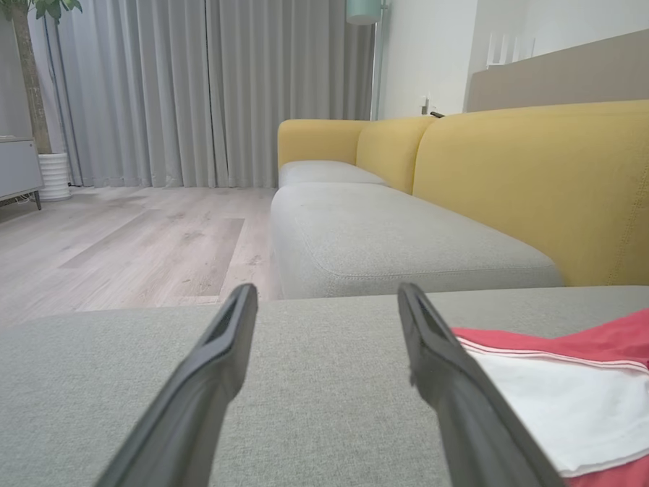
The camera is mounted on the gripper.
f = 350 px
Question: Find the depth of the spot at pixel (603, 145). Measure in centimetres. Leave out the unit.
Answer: 71.0

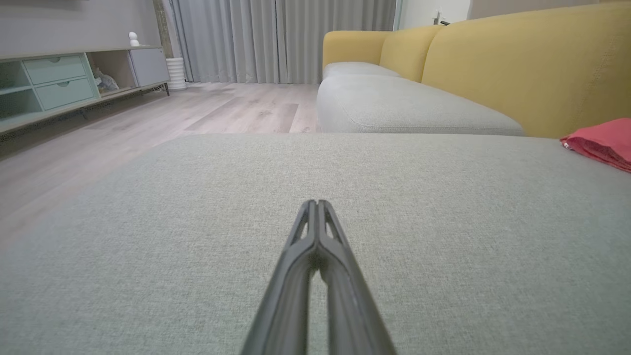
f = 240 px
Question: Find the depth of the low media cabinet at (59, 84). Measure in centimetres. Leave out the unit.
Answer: 144.0

